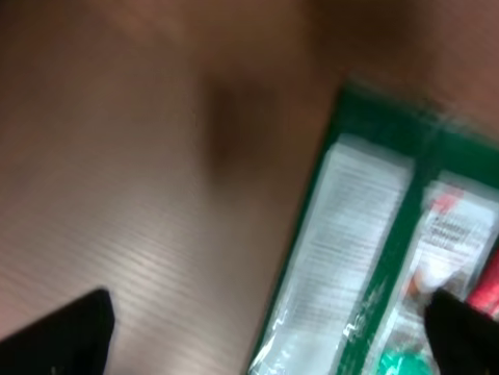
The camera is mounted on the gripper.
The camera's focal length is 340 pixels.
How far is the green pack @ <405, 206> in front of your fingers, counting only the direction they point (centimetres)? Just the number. 11.3
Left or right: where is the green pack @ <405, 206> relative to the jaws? right
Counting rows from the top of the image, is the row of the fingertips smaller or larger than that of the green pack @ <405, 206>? larger
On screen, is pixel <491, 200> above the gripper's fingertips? yes
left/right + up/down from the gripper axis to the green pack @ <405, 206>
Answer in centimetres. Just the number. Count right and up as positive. (8.7, -3.1)
